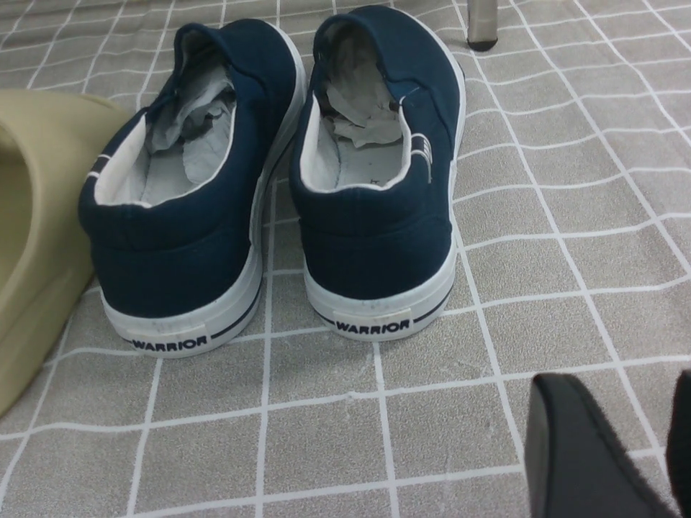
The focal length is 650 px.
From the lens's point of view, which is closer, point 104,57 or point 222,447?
point 222,447

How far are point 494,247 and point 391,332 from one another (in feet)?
0.25

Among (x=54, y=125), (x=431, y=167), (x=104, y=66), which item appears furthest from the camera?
(x=104, y=66)

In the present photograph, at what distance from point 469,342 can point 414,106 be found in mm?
104

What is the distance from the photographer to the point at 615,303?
28.9 centimetres

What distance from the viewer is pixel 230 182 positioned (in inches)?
10.57

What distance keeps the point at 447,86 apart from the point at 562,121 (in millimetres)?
129

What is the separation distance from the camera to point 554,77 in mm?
436

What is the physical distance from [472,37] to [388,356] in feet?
0.95

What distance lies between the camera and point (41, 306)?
301 millimetres

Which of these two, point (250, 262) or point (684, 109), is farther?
point (684, 109)

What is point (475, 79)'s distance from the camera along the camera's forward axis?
446 millimetres

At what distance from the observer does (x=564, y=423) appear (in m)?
0.09

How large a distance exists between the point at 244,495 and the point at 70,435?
0.08m

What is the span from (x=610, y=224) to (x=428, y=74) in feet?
0.40

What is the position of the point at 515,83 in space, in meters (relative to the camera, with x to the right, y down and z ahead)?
(0.114, -0.117, 0.436)

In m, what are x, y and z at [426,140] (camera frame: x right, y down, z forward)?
(0.033, -0.048, 0.262)

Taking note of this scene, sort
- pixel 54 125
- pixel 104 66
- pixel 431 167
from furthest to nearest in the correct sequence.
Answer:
pixel 104 66 > pixel 54 125 > pixel 431 167

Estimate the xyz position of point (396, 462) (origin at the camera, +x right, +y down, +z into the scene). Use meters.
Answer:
(0.020, 0.077, 0.246)

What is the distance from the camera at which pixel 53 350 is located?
0.31 metres

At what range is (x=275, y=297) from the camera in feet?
1.04

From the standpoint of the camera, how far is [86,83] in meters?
0.51

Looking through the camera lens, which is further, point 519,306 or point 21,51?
point 21,51
